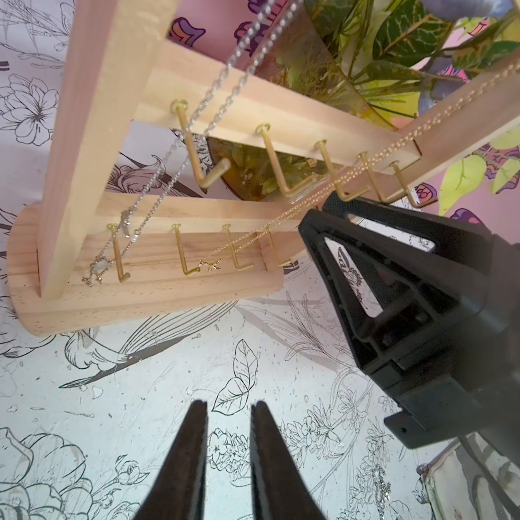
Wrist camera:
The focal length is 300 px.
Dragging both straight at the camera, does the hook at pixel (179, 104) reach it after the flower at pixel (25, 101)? No
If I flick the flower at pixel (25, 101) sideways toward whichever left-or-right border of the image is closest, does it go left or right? Left
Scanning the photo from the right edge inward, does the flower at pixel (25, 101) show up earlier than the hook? No
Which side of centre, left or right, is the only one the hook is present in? Left
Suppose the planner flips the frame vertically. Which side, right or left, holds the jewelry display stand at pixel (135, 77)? Left
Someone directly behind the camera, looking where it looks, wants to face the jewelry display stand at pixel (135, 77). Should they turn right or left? Left
